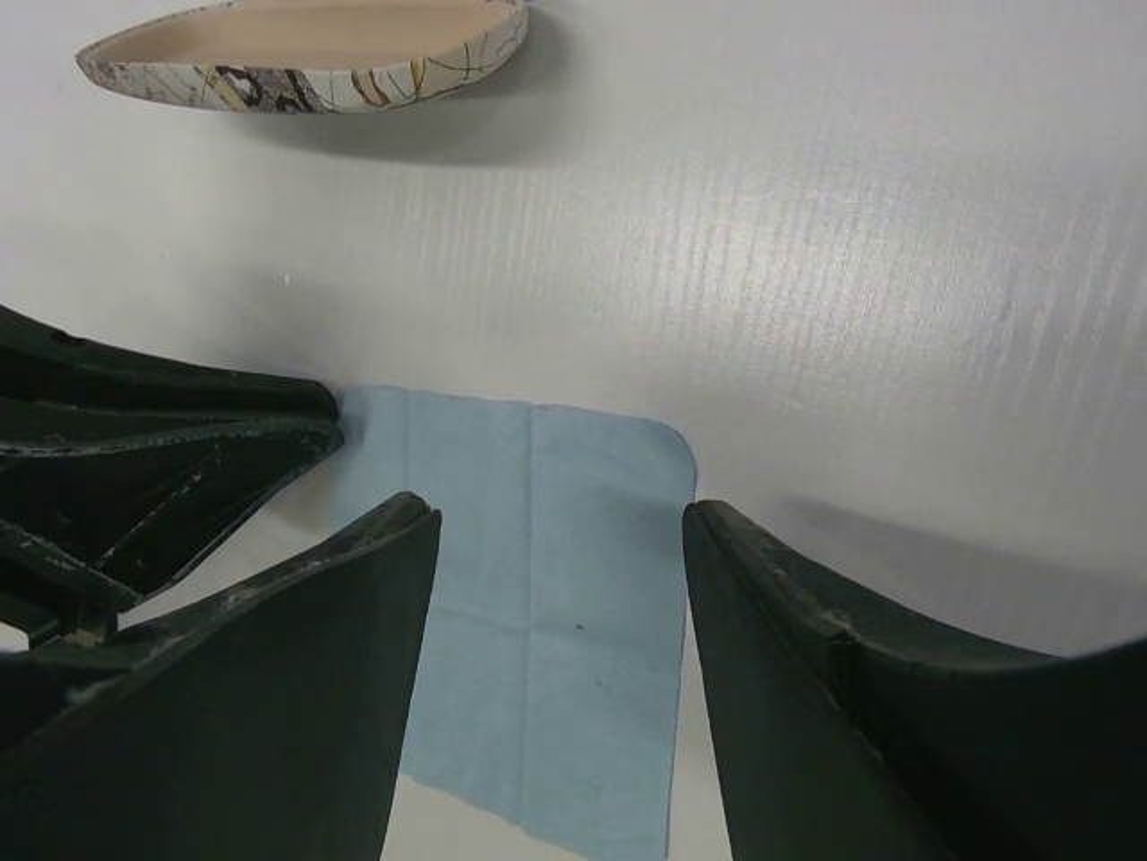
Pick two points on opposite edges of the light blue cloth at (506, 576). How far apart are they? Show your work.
Real size: about 13.5 cm
Edge pixels: (489, 810), (520, 404)
Size in pixels = sqrt((520 - 489)^2 + (810 - 404)^2) = 407 px
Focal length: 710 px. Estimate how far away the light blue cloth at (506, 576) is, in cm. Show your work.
Depth = focal length * real size / size in pixels = 710 * 13.5 / 407 = 23.6 cm
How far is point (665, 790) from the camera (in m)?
0.197
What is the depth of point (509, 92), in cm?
20.5
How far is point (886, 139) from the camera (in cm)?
15.6
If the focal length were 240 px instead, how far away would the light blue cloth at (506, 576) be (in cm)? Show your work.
Depth = focal length * real size / size in pixels = 240 * 13.5 / 407 = 8.0 cm
